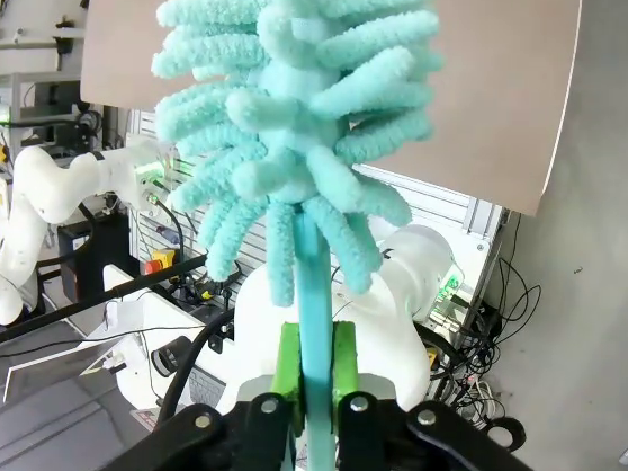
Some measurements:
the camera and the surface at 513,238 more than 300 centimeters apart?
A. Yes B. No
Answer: B.
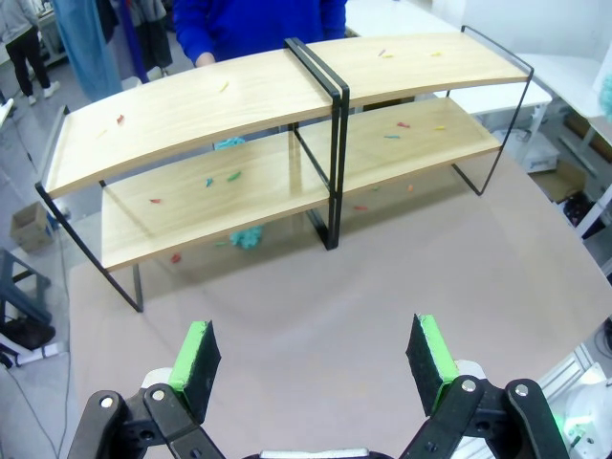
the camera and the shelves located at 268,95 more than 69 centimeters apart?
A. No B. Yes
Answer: A.
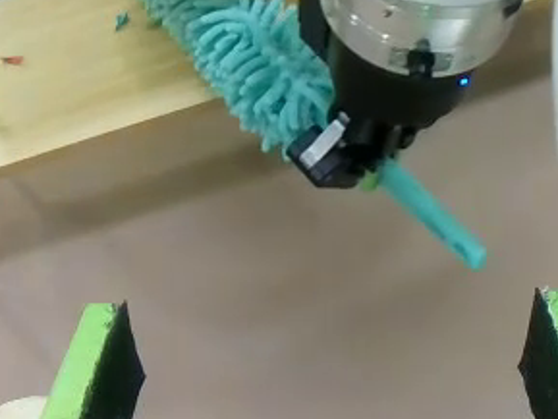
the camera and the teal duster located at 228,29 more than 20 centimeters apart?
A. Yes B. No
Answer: A.
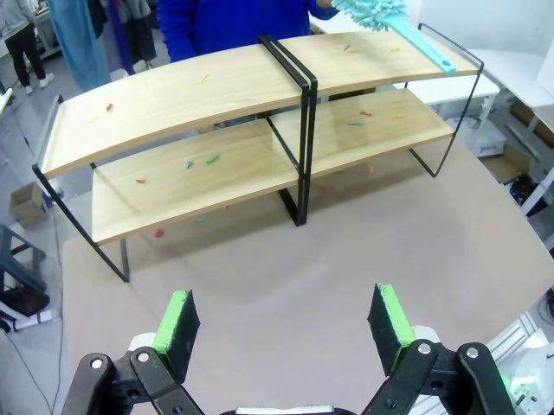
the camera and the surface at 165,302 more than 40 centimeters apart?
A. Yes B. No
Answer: A.
